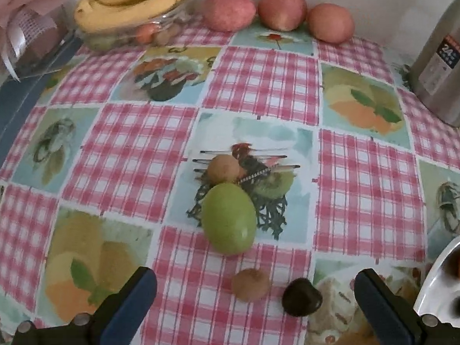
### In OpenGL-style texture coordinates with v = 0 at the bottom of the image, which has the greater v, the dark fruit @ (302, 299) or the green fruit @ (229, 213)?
The green fruit.

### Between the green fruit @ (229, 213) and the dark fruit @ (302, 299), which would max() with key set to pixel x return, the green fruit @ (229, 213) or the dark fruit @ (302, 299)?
The dark fruit.

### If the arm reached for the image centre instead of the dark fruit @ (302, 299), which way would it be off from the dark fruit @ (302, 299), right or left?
Left.

